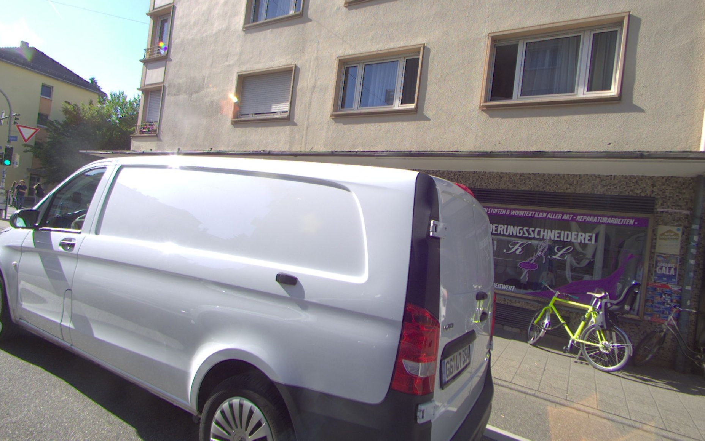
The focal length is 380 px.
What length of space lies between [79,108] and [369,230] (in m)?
49.0

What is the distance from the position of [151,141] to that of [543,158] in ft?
42.2

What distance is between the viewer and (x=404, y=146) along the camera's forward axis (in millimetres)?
8410

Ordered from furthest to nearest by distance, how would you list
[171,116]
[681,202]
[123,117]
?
[123,117] > [171,116] > [681,202]

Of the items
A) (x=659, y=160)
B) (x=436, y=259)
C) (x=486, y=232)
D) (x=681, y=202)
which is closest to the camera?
(x=436, y=259)

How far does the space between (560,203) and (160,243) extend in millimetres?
6602

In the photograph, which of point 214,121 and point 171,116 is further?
point 171,116

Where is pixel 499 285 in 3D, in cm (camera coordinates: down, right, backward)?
(45, 106, -270)

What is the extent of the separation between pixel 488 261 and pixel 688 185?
5679 mm

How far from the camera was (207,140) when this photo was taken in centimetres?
1202

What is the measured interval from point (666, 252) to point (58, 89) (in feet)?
161

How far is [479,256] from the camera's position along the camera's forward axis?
2062 mm

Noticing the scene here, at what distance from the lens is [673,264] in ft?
19.3

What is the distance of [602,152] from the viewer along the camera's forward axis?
18.2 ft

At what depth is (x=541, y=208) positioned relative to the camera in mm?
6735

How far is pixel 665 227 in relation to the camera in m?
5.96

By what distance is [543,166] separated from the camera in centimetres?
646

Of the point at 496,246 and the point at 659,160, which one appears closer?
the point at 496,246

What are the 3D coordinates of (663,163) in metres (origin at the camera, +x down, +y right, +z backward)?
(-0.77, 4.36, -5.26)

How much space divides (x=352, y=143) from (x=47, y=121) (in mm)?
42446

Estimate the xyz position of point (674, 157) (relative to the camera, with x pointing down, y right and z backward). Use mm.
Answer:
(-813, 4332, -5047)

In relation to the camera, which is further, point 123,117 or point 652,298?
point 123,117

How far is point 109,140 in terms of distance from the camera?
34166mm
